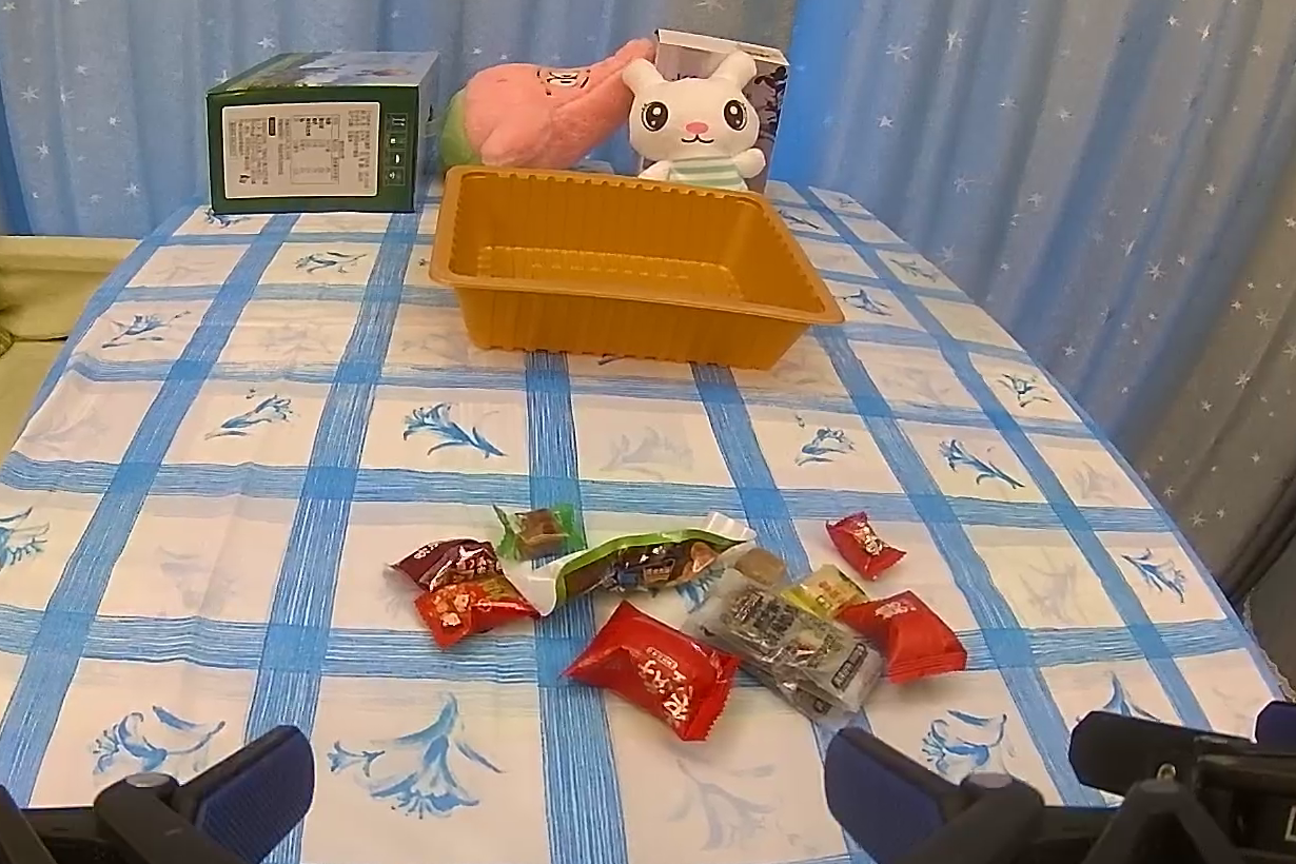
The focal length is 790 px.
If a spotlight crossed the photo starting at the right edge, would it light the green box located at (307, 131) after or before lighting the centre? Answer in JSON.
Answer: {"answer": "after"}
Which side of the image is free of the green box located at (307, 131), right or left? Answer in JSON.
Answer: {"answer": "right"}
